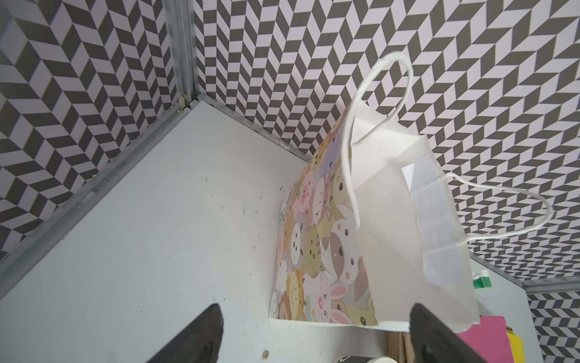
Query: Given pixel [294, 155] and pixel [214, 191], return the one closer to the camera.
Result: Going with pixel [214, 191].
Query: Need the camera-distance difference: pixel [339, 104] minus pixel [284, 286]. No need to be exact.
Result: It's 130 mm farther away.
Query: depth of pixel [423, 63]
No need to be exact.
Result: Pixel [423, 63] sits about 328 mm away.
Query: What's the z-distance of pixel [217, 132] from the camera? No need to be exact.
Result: Around 448 mm.
